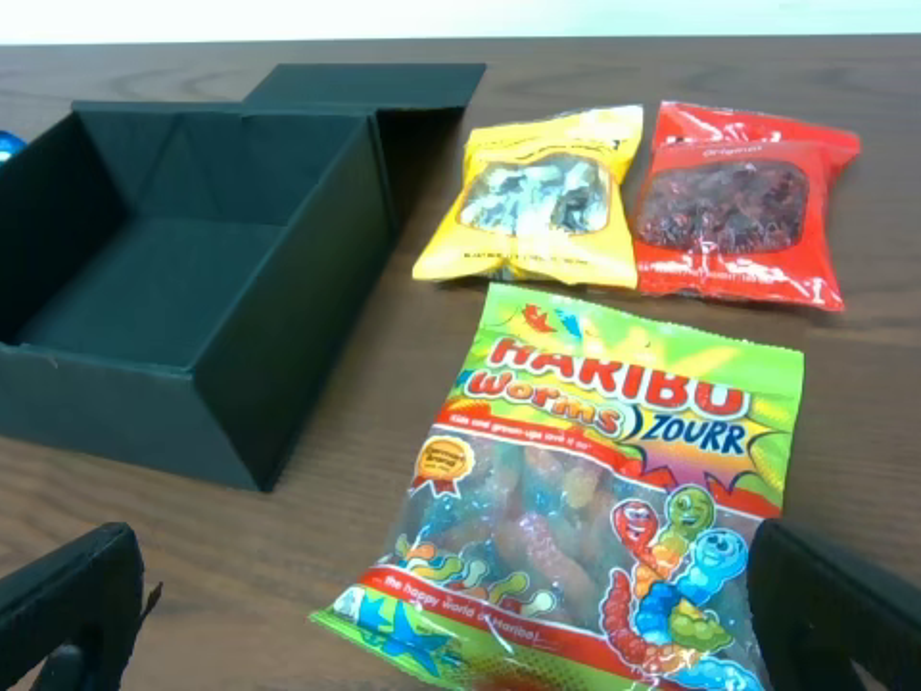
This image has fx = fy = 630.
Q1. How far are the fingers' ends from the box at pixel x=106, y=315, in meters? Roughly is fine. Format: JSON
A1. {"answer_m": 0.33}

